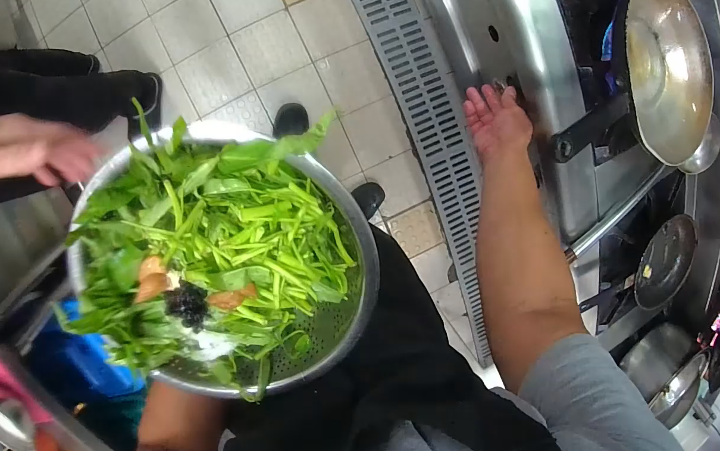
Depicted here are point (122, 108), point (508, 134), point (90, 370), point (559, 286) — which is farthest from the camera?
point (122, 108)

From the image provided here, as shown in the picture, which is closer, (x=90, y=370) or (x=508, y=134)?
(x=508, y=134)

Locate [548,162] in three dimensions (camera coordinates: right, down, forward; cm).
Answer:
(29.6, -9.7, 51.1)

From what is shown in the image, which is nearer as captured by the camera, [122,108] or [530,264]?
[530,264]

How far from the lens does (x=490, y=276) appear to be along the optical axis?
0.37m

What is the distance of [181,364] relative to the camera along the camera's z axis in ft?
0.93

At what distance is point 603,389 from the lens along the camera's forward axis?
20.5 cm

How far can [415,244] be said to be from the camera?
1389mm

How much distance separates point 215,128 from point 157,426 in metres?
0.98

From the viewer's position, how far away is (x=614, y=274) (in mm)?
597

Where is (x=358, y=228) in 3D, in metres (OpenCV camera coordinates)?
(-0.001, 0.002, 0.242)

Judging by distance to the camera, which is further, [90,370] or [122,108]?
[122,108]

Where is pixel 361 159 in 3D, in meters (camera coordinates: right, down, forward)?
(0.008, -0.223, 1.234)

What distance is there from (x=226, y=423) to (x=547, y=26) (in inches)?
24.90

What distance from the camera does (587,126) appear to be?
32.4cm

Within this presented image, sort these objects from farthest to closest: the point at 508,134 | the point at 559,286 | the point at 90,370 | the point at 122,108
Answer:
the point at 122,108
the point at 90,370
the point at 508,134
the point at 559,286

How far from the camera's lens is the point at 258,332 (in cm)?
23.8

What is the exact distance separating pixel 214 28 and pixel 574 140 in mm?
1064

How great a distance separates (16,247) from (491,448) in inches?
39.27

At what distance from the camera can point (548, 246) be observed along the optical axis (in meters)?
0.36

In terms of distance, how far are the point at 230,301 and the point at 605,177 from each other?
588 mm

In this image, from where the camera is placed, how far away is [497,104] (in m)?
0.54

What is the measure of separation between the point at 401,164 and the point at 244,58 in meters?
0.64
